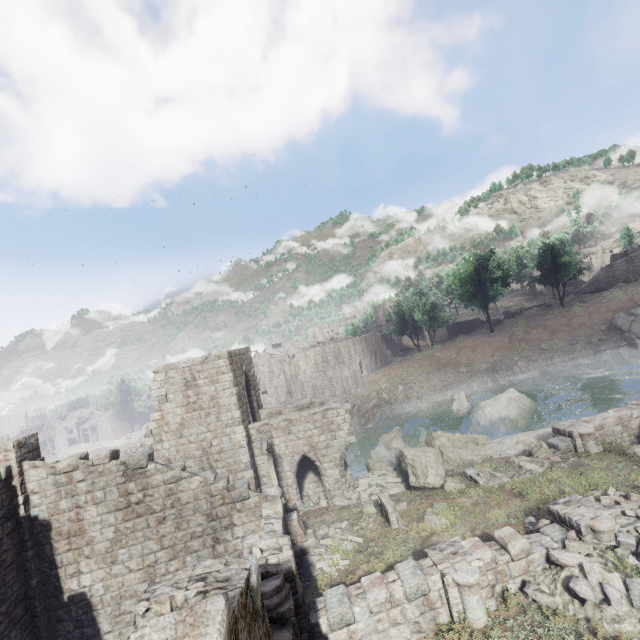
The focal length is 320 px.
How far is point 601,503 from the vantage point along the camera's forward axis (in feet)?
37.0

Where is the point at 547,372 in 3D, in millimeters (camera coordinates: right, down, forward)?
(26171, 6040, 36812)

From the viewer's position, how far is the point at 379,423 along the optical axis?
123ft

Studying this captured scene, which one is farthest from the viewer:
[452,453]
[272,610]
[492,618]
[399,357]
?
[399,357]

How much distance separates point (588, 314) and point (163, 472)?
169 ft

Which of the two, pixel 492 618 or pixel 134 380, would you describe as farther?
pixel 134 380

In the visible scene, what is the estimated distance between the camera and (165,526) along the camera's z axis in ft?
41.5

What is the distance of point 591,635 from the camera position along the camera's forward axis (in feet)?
25.8

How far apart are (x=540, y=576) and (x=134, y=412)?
291 ft

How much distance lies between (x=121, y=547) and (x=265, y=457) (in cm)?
781

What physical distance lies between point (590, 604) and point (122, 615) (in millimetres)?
15526

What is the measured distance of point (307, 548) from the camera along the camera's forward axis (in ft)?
44.2

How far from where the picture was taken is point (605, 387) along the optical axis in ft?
101

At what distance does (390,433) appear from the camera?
3002cm

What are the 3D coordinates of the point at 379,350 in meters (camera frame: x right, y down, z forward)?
(10.73, 5.50, 57.72)

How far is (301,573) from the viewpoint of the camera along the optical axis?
12883 mm

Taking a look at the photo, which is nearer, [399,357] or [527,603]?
[527,603]

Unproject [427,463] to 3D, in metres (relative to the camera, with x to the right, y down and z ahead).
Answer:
(5.54, 7.40, 16.50)

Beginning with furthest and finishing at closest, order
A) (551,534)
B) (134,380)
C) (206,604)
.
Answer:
(134,380)
(551,534)
(206,604)

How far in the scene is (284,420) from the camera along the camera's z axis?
741 inches

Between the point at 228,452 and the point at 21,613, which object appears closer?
the point at 21,613

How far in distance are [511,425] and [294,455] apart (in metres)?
20.2

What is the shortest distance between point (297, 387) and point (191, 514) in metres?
36.0
